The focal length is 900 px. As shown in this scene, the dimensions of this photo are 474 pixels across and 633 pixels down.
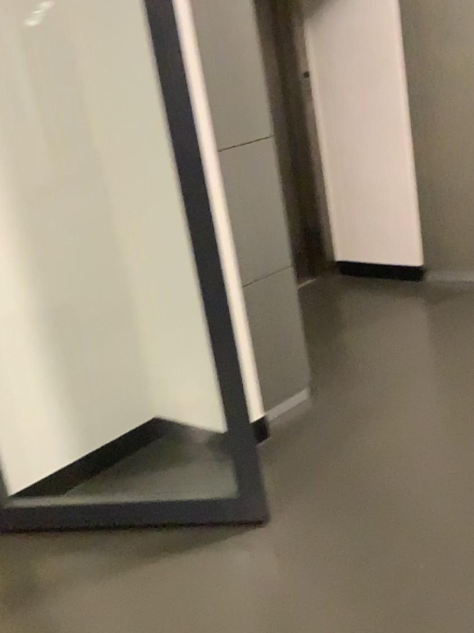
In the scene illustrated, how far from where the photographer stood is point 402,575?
2.42 meters

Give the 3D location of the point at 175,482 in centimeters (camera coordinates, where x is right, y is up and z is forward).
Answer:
(-22, -60, 323)

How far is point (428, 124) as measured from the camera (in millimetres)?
4872

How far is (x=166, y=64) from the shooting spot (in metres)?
2.67

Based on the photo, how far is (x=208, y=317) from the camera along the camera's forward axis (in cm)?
279

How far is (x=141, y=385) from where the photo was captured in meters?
3.54

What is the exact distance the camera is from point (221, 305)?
2779mm

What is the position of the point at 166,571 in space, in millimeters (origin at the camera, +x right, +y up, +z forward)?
(-210, -759, 2673)

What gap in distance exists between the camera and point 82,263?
11.0 feet

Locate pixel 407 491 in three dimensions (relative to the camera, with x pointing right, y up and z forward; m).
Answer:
(0.55, -0.56, 2.85)

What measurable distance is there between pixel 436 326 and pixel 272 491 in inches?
64.2

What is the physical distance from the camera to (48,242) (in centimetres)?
325

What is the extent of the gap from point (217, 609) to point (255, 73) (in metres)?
1.99

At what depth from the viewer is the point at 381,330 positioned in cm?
437

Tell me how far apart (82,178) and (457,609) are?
6.50ft
